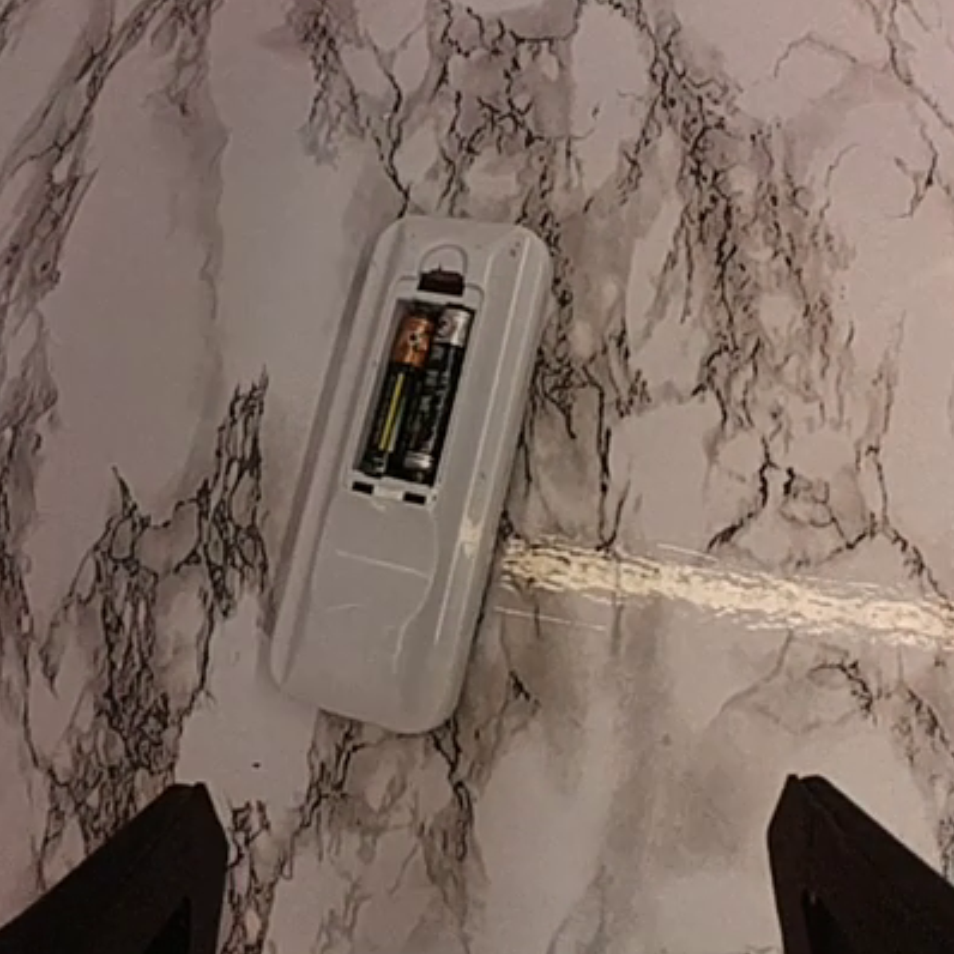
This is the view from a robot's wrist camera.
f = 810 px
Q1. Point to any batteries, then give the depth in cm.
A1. <427, 391>, 19.9 cm

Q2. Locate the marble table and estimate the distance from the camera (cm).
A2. <856, 180>, 21.2 cm

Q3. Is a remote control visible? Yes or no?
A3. yes

